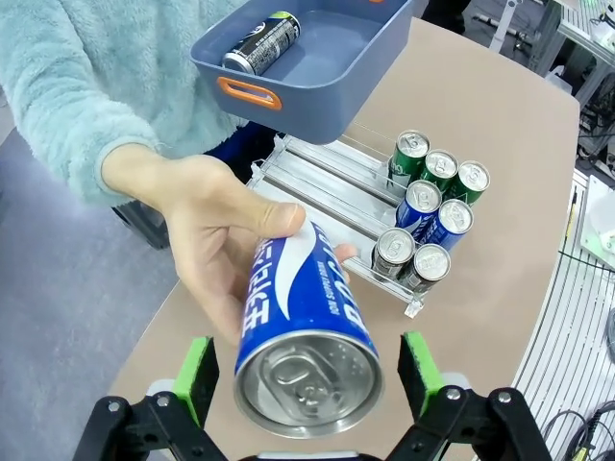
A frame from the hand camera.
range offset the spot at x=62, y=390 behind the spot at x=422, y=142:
32.5 in
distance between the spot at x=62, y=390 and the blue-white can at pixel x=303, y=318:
74.8 in
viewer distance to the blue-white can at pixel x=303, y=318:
5.2 in
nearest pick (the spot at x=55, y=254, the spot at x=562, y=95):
the spot at x=562, y=95
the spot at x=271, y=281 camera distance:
6.4 in
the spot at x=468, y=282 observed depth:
21.8 in
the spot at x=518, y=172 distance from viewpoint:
24.7 in
